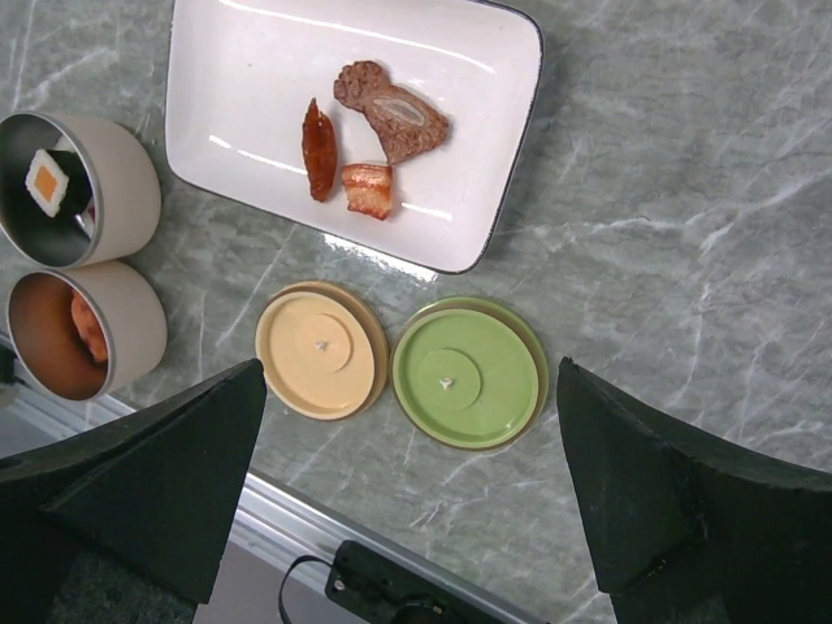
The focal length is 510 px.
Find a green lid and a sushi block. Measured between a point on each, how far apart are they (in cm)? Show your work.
Green lid: at (466, 384), depth ≈ 36.3 cm
Sushi block: at (59, 187), depth ≈ 38.3 cm
Gap across the image ≈ 33.9 cm
Depth gap = 38.3 - 36.3 = 2.0 cm
Total distance = sqrt(gap across the image^2 + depth gap^2) = sqrt(33.9^2 + 2.0^2) = 34.0 cm
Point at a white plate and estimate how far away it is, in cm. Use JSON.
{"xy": [250, 59], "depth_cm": 35.1}
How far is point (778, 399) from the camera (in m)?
0.311
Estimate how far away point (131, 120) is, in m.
0.410
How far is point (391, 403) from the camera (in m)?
0.402
